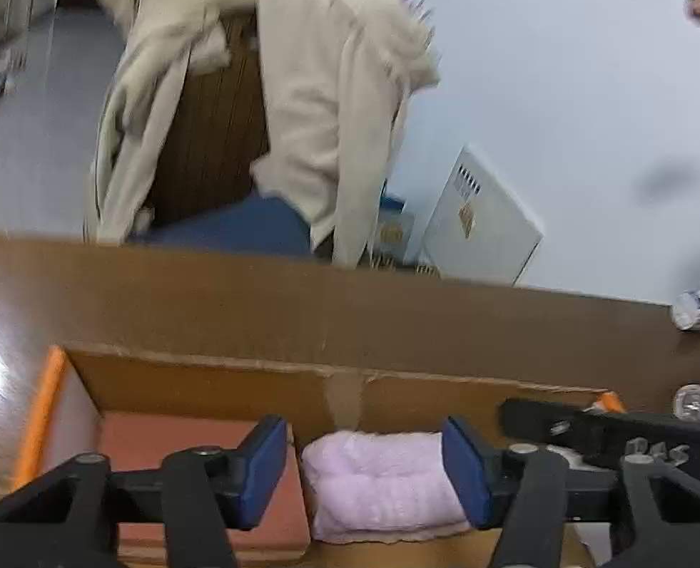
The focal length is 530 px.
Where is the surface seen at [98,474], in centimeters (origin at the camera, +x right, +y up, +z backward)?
(-4.7, -3.5, -8.7)

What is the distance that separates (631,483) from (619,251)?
0.91 meters

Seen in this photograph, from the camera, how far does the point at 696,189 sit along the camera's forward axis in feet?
2.36

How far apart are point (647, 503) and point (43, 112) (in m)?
2.63

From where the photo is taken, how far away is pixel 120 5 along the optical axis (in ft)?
2.41

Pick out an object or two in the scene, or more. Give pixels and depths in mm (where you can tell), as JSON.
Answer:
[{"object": "pink towel", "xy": [382, 494], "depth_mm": 251}, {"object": "cardboard box", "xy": [340, 389], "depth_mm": 274}, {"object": "reddish-brown block", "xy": [181, 434]}]

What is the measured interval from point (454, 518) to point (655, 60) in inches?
35.64

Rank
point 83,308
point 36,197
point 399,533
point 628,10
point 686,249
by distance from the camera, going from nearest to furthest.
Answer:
point 399,533, point 83,308, point 686,249, point 628,10, point 36,197

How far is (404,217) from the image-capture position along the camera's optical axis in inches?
63.95

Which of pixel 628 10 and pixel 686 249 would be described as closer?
pixel 686 249

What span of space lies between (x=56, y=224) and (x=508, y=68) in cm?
144.1

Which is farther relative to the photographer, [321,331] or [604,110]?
[604,110]

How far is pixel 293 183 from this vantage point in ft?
2.91

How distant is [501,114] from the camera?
125.1 centimetres

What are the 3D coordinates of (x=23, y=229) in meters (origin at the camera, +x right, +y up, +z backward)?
(-1.056, 0.179, -1.482)

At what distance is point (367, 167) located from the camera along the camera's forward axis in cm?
90.1

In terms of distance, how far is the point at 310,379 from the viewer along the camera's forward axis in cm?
26.6

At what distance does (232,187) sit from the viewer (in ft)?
2.99
